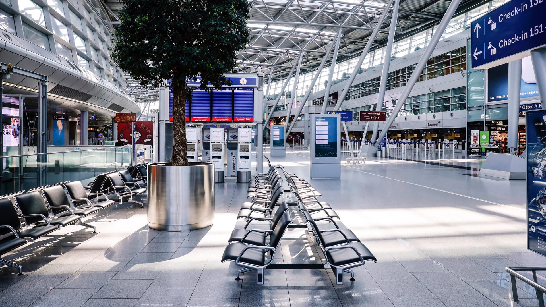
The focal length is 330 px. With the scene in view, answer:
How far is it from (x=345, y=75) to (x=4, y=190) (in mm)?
45608

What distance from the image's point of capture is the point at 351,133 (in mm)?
50062

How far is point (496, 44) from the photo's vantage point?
5051 millimetres

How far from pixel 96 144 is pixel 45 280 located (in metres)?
36.5

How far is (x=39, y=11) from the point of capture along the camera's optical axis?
1503cm

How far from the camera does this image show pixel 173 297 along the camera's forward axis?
3.13 meters

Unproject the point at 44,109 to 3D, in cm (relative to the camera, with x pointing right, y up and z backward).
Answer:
(-660, 128, -952)

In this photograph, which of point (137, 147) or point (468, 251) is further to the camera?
point (137, 147)

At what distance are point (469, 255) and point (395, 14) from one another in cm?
2080

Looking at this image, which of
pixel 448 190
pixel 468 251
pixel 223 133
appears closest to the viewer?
pixel 468 251

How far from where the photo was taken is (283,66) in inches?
1948

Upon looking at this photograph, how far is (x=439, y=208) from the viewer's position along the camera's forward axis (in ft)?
24.0

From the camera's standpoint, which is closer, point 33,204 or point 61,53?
point 33,204

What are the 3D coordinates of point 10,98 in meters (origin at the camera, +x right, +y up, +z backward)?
(-13.10, 2.76, -16.44)

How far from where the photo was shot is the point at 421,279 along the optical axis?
141 inches

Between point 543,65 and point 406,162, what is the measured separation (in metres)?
17.0

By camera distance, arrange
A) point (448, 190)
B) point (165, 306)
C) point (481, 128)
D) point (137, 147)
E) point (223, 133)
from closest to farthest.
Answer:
point (165, 306)
point (448, 190)
point (223, 133)
point (137, 147)
point (481, 128)

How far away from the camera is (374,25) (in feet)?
103

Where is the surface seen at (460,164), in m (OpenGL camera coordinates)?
(10.82, -0.63, -18.98)

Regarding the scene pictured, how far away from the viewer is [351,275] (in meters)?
3.61

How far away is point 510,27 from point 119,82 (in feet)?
101

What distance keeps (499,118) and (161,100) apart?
82.8 feet

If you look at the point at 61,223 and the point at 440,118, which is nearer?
the point at 61,223
